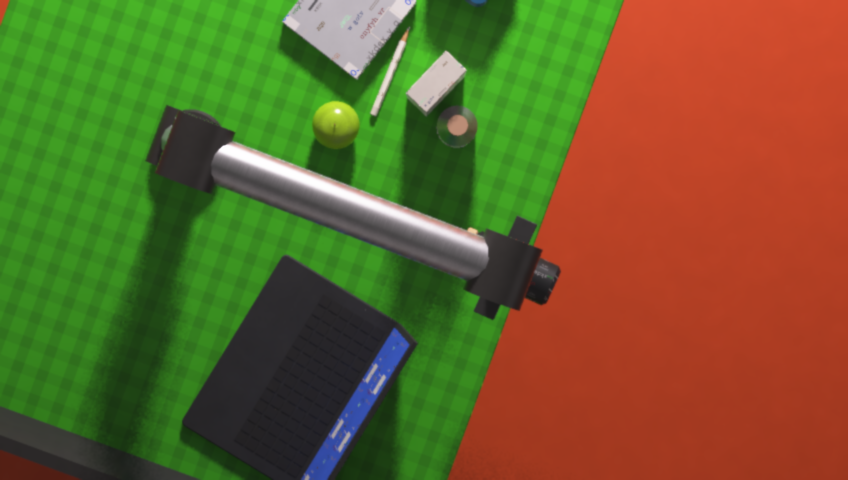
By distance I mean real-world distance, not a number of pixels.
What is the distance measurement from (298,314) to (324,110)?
0.318m

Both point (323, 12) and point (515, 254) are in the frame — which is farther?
point (323, 12)

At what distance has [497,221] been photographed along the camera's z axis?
3.355 metres

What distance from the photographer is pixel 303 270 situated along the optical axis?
3.345 metres

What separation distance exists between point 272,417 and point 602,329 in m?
0.991

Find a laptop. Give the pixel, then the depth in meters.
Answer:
(300,377), 3.349 meters

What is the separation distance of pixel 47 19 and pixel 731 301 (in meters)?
1.487

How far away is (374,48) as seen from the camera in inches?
130.90

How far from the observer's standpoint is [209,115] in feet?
10.894

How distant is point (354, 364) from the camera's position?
10.982 feet

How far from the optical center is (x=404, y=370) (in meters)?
3.360

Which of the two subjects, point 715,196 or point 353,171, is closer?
point 353,171

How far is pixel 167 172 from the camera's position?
285.6cm

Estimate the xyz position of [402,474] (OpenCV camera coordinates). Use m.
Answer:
(-0.033, 0.363, 3.364)

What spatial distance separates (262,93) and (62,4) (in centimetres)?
33.7

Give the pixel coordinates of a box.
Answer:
(436, 83)

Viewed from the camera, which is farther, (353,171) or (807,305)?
(807,305)

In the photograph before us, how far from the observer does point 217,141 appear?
2.857m

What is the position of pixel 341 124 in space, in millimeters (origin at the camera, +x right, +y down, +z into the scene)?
(-125, -175, 3286)
